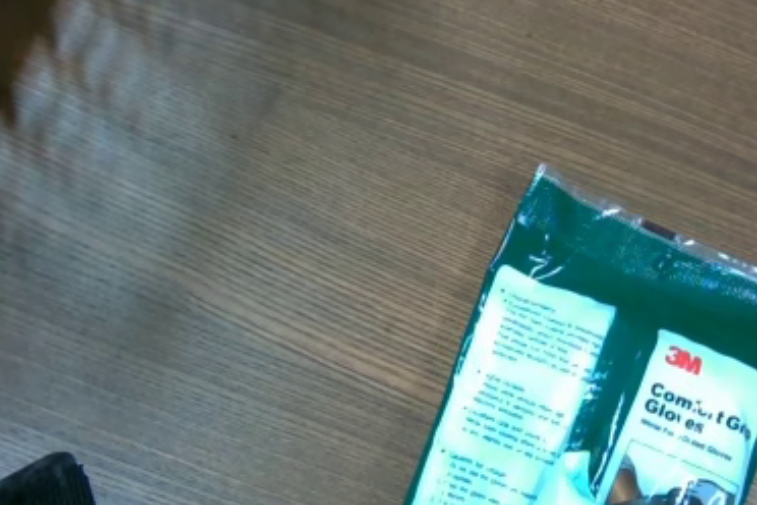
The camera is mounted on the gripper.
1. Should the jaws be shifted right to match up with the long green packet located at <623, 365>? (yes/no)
Yes
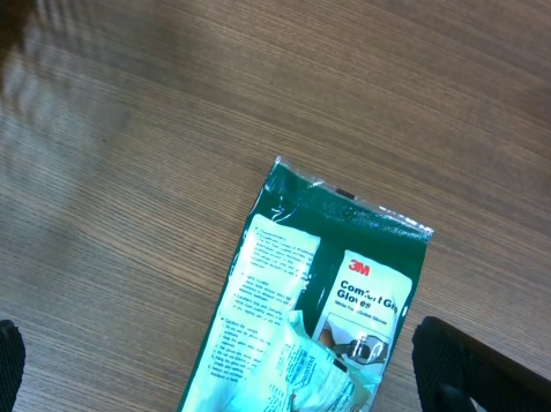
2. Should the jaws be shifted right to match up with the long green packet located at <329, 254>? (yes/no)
Yes
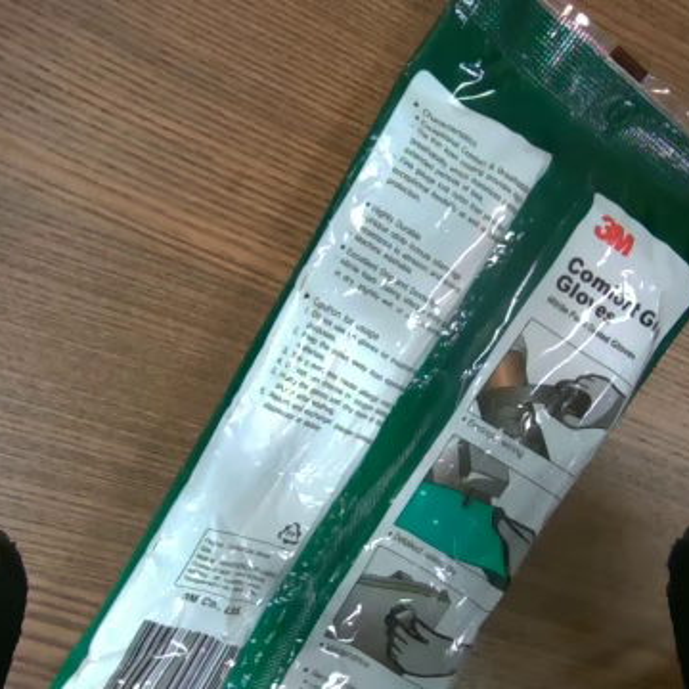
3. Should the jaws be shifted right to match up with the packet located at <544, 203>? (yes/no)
Yes
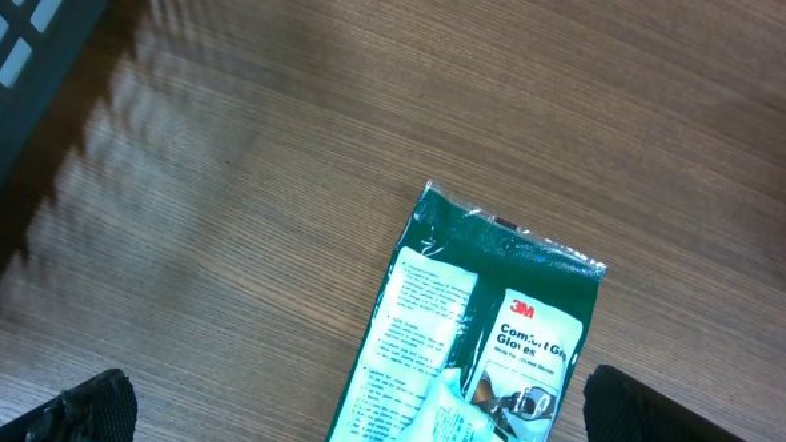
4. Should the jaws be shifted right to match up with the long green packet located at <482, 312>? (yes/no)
Yes
